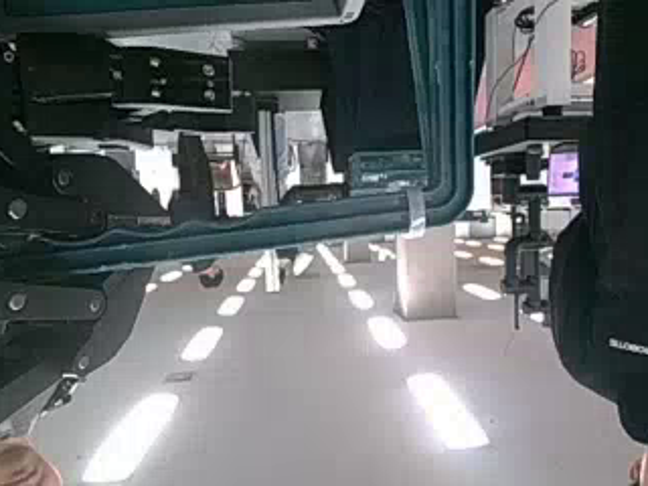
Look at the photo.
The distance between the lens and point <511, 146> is 74 in.
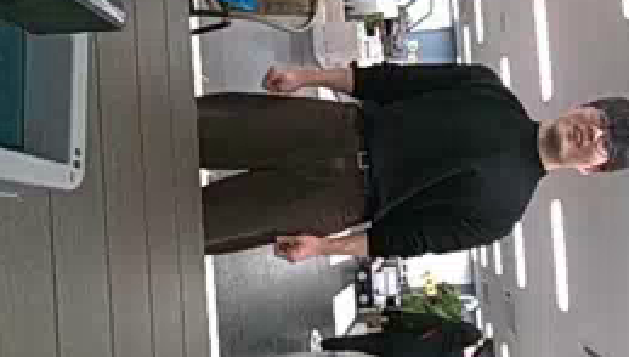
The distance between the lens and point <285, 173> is 54 in.
